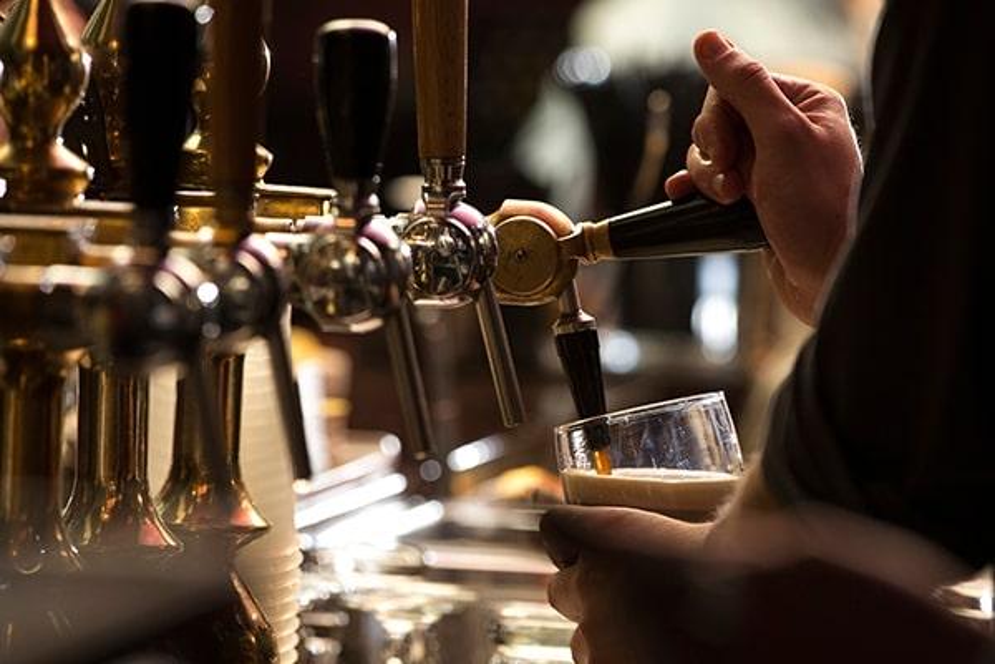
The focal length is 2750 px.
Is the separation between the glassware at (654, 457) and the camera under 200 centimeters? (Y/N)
Y
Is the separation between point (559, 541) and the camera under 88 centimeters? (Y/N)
N
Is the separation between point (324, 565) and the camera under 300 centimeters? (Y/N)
Y
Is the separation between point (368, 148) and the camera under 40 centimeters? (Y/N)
N
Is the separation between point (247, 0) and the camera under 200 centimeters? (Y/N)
Y
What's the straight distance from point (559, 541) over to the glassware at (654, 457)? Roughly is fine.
11 centimeters
